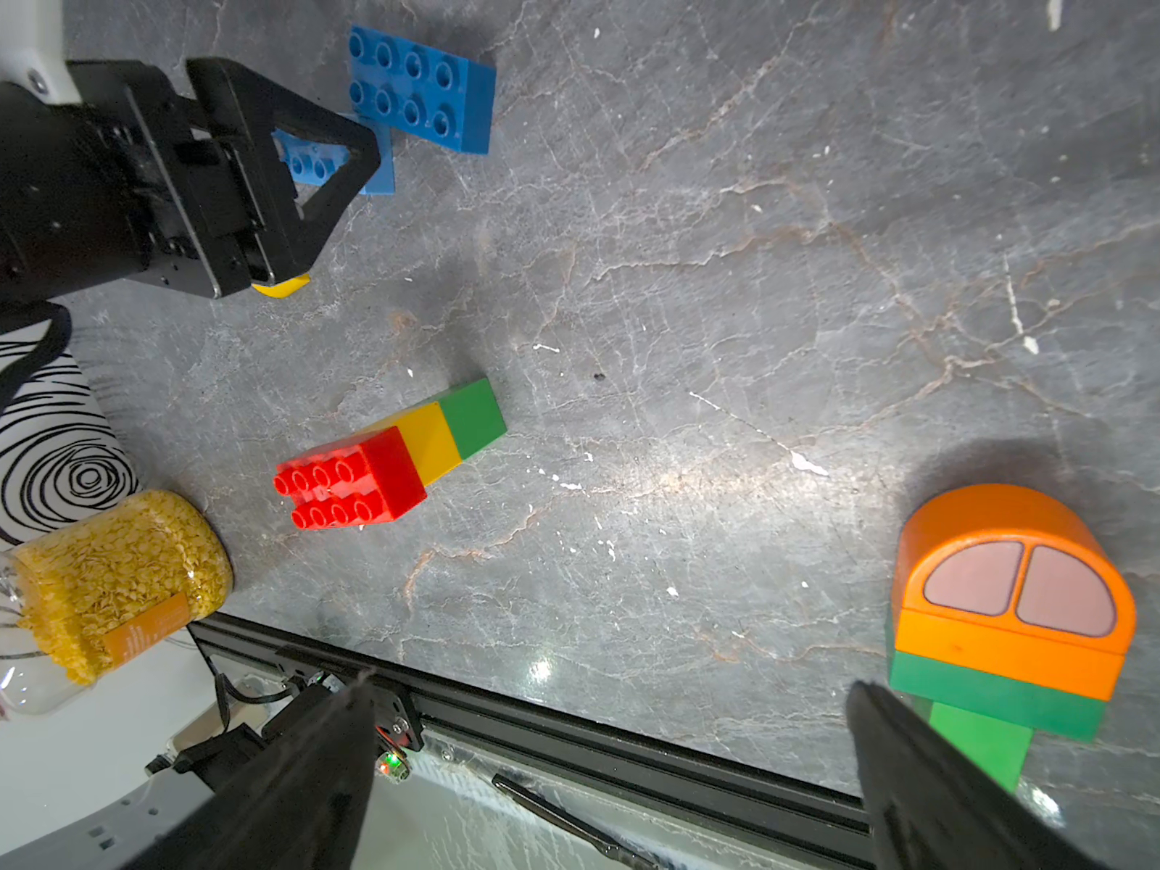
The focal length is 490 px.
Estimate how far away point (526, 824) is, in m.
0.428
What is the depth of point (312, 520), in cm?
21.4
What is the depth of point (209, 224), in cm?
16.5
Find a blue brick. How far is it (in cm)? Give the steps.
Pixel: (417, 88)
Opposite edges: (351, 69), (491, 115)
Size in the image = sqrt((491 - 351)^2 + (115 - 69)^2) = 147 px
Actual size: about 6.6 cm
Distance from the camera = focal length * actual size / size in the image = 490 * 6.6 / 147 = 22.0 cm
